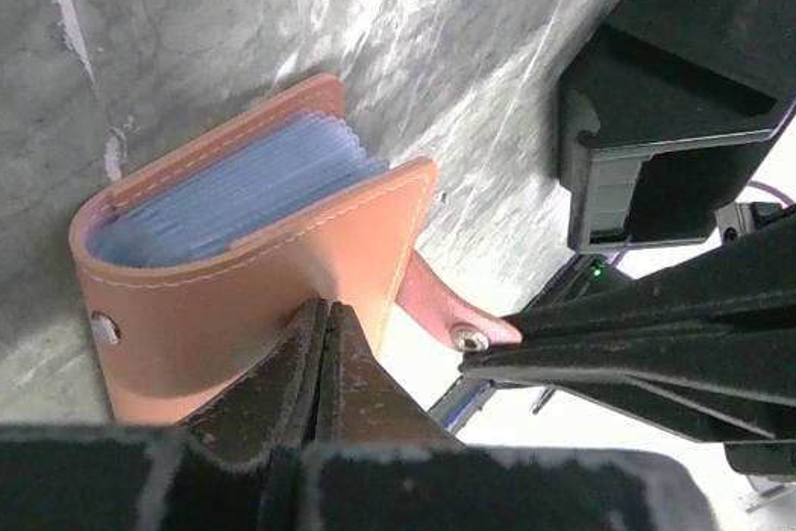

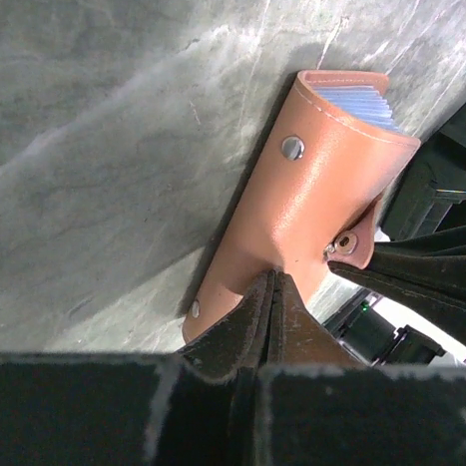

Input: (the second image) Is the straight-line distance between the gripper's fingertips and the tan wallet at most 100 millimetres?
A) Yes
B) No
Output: A)
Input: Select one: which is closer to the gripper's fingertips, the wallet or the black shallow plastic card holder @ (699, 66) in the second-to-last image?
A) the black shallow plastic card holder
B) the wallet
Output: B)
